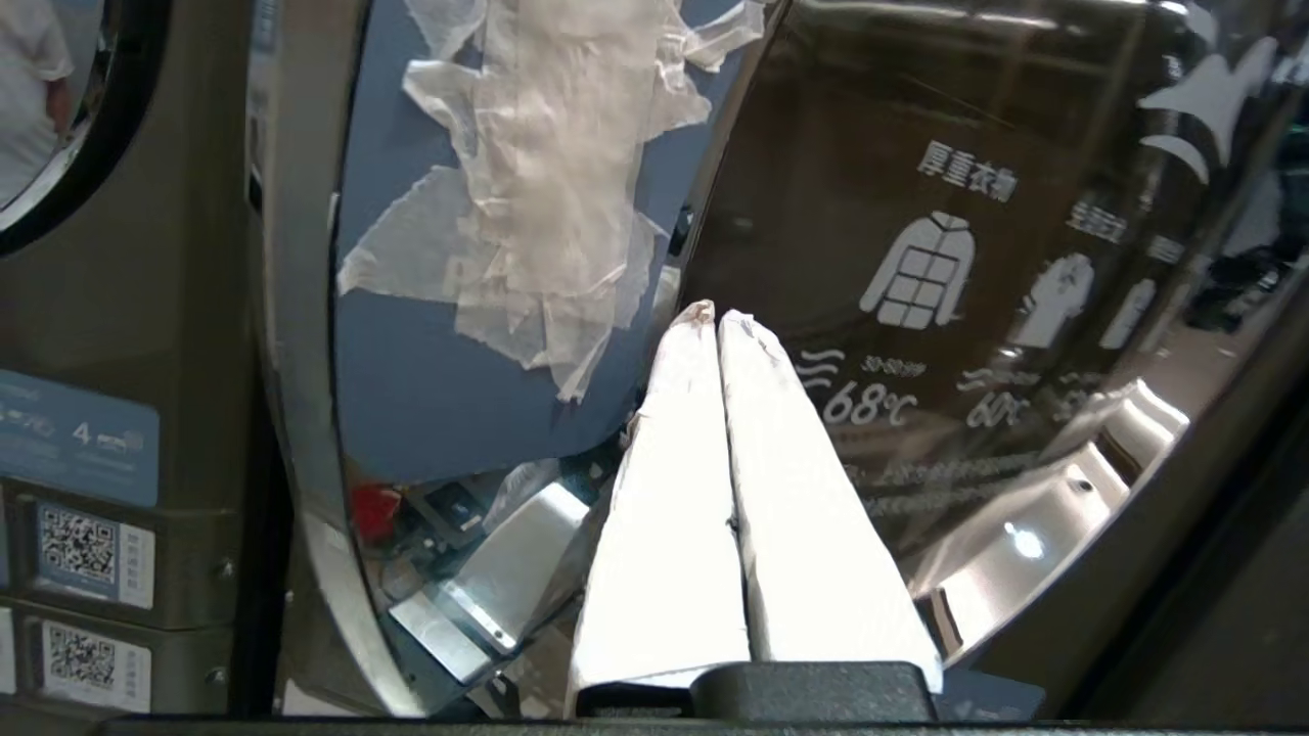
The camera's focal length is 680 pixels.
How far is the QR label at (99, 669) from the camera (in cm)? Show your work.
Physical size ≈ 9.3 cm
Endpoints: (43, 656), (149, 681)
Size in the image = sqrt((149 - 43)^2 + (681 - 656)^2) = 109 px
Depth = focal length * physical size / size in the image = 680 * 9.3 / 109 = 58.0 cm
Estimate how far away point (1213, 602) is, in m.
0.508
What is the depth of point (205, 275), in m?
0.486
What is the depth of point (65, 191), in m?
0.455
